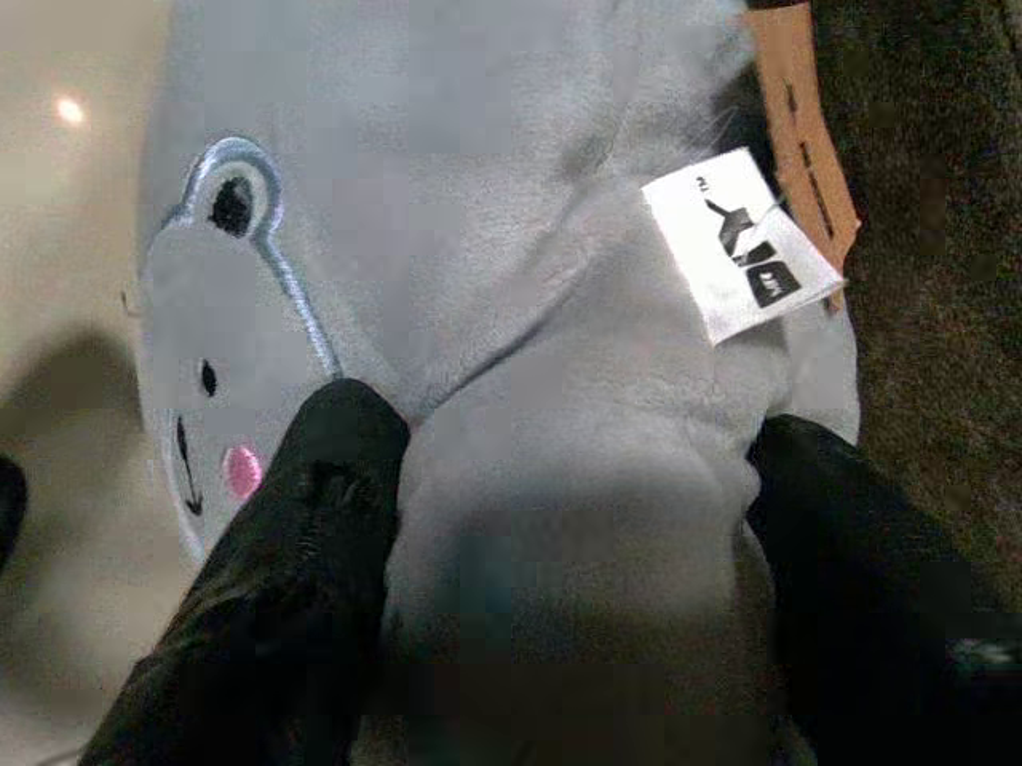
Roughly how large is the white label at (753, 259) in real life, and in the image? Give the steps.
True span ~ 2.4 cm
Edge pixels: (706, 159), (779, 315)
Span in the image = sqrt((779 - 706)**2 + (315 - 159)**2) = 172 px
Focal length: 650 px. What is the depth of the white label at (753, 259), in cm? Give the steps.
Distance = focal length * true span / span in the image = 650 * 2.4 / 172 = 9.1 cm
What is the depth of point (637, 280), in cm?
8.5
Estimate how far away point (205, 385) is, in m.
0.121
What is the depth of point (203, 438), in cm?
12.2
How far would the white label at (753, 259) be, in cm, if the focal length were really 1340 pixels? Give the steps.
Distance = focal length * true span / span in the image = 1340 * 2.4 / 172 = 18.7 cm
